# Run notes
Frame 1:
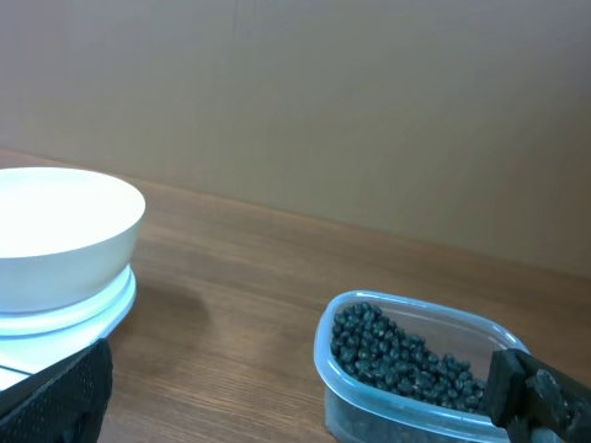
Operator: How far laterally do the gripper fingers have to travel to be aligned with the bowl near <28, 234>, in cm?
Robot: Left: 26.5 centimetres.
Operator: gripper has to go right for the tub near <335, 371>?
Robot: Yes.
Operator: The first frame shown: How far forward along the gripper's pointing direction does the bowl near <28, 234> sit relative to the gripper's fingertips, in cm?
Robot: Approx. 26.2 centimetres.
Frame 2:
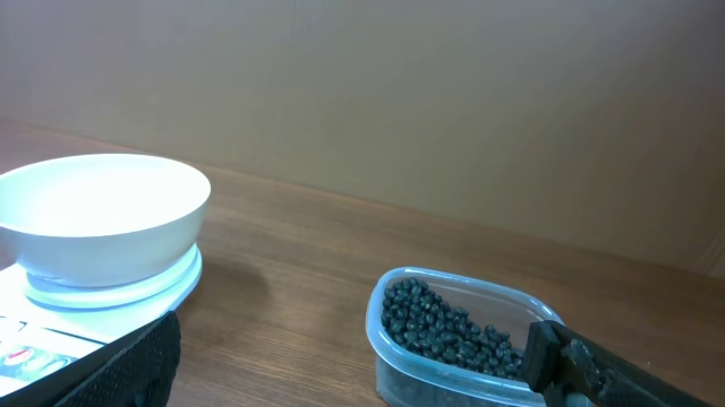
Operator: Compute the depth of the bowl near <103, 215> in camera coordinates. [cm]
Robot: Approx. 37.5 centimetres.
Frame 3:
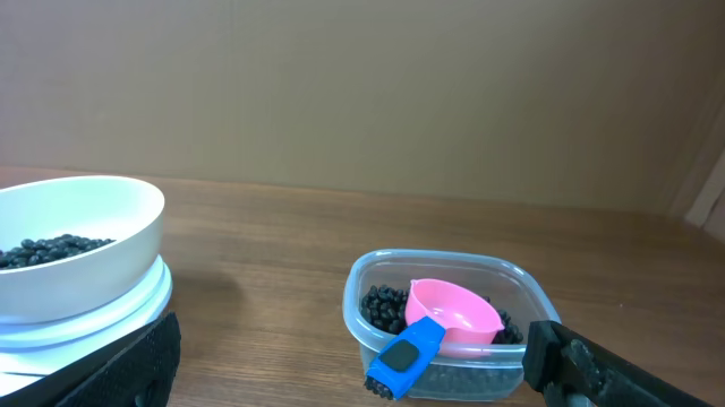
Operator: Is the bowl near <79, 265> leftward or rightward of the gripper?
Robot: Left.
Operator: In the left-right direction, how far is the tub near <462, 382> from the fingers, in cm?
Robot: Right: 7.2 centimetres.
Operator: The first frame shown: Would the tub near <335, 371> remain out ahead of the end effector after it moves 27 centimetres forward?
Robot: No.
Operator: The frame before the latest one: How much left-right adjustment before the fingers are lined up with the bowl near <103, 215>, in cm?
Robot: Left: 26.5 centimetres.
